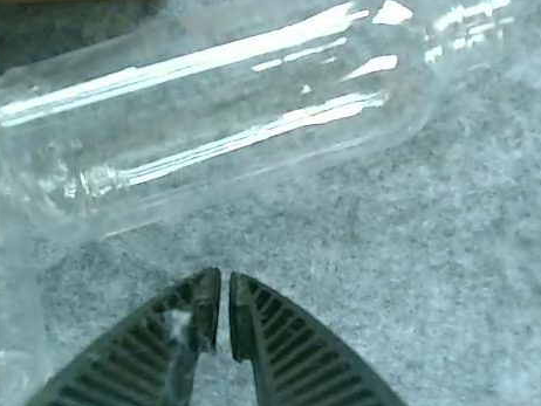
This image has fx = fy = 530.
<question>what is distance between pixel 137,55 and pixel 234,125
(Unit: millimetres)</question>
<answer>34 mm.</answer>
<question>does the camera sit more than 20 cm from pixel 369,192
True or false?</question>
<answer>False.</answer>
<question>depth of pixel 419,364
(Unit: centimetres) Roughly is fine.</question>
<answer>13 cm.</answer>
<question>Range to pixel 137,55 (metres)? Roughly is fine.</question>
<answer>0.14 m.</answer>
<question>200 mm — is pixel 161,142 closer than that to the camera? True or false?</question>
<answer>True.</answer>
